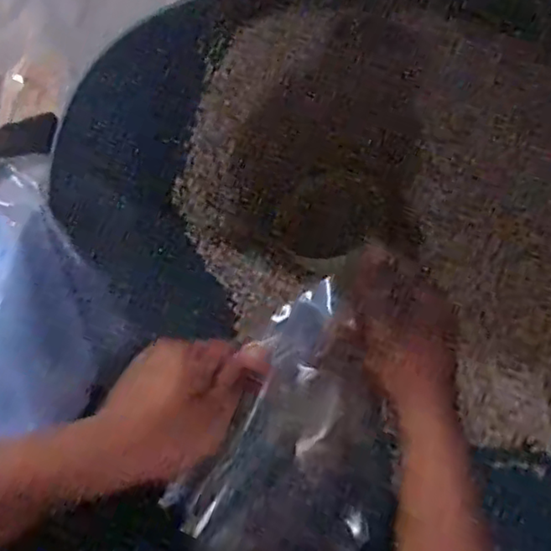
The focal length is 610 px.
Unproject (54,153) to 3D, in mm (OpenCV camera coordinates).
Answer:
(-185, -103, 484)

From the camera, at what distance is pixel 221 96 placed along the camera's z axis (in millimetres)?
537

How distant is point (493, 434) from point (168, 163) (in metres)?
0.488

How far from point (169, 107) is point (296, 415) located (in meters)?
0.279

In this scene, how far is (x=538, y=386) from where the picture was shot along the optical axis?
2.396 ft

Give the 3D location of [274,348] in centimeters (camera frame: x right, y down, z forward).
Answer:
(-0.2, 5.1, 46.7)

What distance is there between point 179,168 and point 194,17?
140 mm

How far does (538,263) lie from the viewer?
564 mm

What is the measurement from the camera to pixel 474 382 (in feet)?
2.515

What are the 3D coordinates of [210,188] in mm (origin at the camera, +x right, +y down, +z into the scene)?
(-62, -85, 570)

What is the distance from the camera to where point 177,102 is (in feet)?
1.729

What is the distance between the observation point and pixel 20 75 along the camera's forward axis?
89.9 centimetres

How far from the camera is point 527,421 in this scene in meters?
0.737

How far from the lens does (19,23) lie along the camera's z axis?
920 mm

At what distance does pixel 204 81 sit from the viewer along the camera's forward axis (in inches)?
20.64
